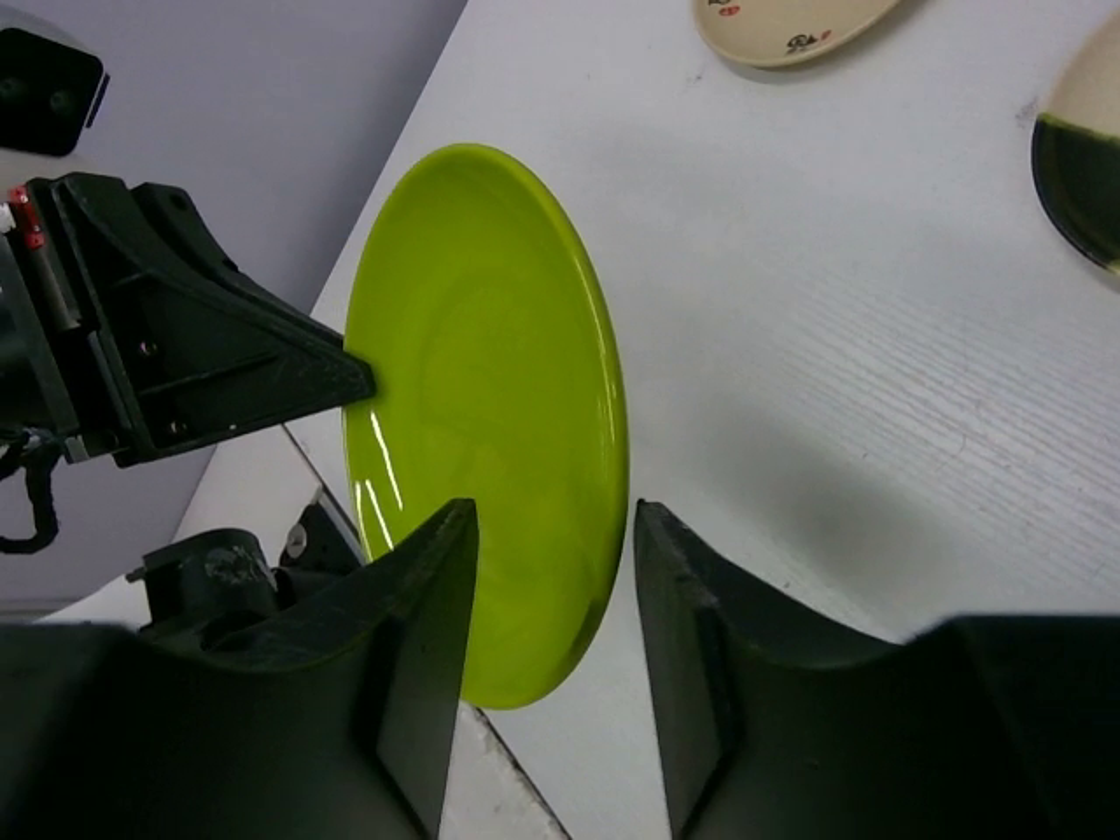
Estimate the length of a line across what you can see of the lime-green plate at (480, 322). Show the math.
True size ≈ 14.0 cm
Edges: (486, 147), (486, 706)
Apparent size = 706 − 147 = 559 px
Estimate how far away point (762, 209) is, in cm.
38.6
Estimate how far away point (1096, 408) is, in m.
0.28
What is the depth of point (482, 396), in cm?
19.8
